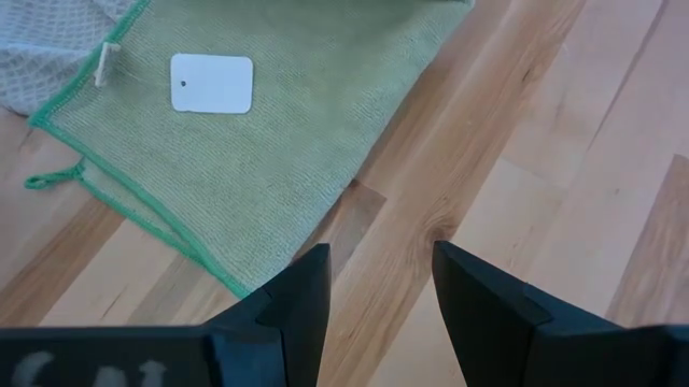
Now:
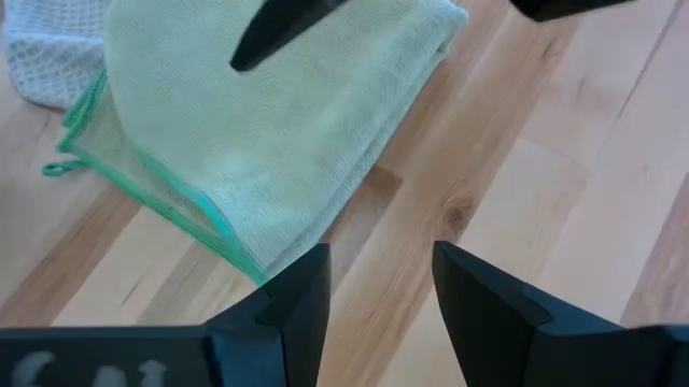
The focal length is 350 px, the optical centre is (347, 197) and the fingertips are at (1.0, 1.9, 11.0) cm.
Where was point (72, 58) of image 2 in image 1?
[58, 69]
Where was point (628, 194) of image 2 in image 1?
[601, 214]
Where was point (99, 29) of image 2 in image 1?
[87, 41]
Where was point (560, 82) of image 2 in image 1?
[538, 106]
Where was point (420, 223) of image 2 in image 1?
[402, 241]
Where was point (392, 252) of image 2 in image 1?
[375, 269]
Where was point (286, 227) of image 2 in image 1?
[269, 246]
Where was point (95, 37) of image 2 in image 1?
[82, 49]
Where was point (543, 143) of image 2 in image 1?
[521, 164]
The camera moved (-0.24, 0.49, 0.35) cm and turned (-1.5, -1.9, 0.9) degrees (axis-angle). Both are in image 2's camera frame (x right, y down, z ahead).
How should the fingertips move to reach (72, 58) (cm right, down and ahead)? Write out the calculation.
Same point in image 1: (58, 69)
Lens distortion: small
Corrected for the turn = (58, 69) rotated by (1.5, 1.9, -0.9) degrees = (72, 66)
Parallax in y = 66 - 58 = 8 px, too small to triangulate
Depth ≈ 23.4 cm
Right of the camera ≈ -18.7 cm
Down from the camera ≈ -9.4 cm
Offset = (right, down, depth) - fingertips = (-18.7, -9.4, 23.4) - (1.0, 1.9, 11.0) = (-19.7, -11.3, 12.4) cm
Is that point where the fingertips would close? no
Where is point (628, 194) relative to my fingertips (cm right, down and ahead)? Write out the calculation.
Same point in image 1: (601, 214)
Lens distortion: small
Corrected for the turn = (601, 214) rotated by (1.5, 1.9, -0.9) degrees = (619, 201)
Parallax in x = 619 - 628 = -9 px, too small to triangulate
Depth ≈ 19.1 cm
Right of the camera ≈ 15.5 cm
Down from the camera ≈ -0.2 cm
Offset = (right, down, depth) - fingertips = (15.5, -0.2, 19.1) - (1.0, 1.9, 11.0) = (14.5, -2.1, 8.1) cm
Is that point where the fingertips would close? no
